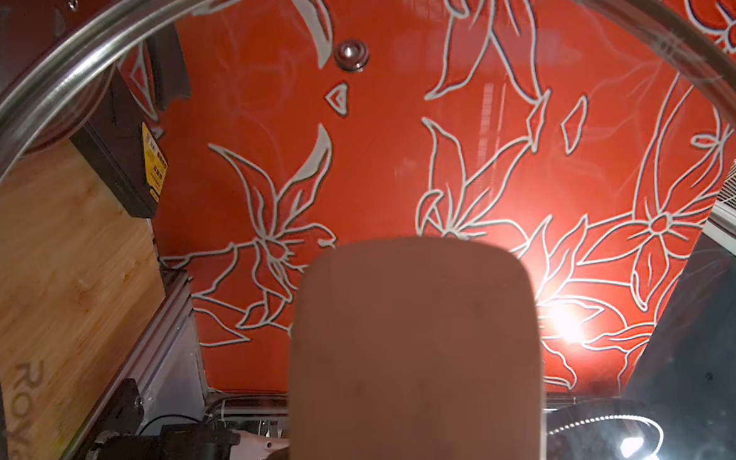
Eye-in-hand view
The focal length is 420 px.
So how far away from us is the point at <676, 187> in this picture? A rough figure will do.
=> 65 centimeters.
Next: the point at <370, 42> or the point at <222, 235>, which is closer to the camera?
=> The point at <370, 42>.
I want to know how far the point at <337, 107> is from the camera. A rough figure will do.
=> 64 centimeters.
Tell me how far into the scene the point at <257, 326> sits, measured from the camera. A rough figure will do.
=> 80 centimeters.
